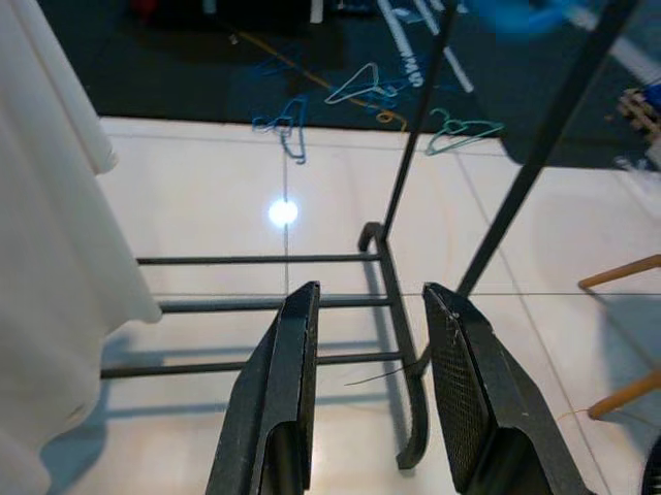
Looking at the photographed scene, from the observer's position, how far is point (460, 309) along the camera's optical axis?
0.091 metres

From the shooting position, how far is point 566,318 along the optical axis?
90.0 centimetres

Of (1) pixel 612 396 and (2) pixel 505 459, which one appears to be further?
(1) pixel 612 396

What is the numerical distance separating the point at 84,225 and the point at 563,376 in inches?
33.90

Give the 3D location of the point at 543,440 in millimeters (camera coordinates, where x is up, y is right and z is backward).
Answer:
(-32, 34, -67)

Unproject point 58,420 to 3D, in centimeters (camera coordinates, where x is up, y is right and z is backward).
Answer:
(-21.7, -33.1, -50.5)

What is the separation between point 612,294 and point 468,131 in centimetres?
60.2

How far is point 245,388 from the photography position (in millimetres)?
77

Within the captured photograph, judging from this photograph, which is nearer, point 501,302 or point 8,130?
point 8,130

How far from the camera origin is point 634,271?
2.748 ft

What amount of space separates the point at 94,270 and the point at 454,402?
53.0 centimetres

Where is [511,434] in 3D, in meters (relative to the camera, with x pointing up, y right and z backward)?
(-0.032, 0.030, -0.069)

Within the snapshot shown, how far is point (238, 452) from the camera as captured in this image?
0.066 meters

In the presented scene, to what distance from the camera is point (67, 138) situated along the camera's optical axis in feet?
1.357

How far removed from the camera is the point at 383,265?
786mm

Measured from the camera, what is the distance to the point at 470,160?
46.93 inches

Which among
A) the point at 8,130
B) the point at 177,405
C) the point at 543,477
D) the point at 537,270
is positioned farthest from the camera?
the point at 537,270

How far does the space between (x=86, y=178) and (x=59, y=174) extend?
0.029 metres

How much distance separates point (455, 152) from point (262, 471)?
48.73 inches

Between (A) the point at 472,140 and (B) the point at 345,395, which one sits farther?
(A) the point at 472,140

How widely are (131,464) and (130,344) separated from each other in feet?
0.674

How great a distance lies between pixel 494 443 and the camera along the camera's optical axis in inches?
2.78

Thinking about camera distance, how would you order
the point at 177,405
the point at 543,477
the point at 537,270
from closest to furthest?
1. the point at 543,477
2. the point at 177,405
3. the point at 537,270
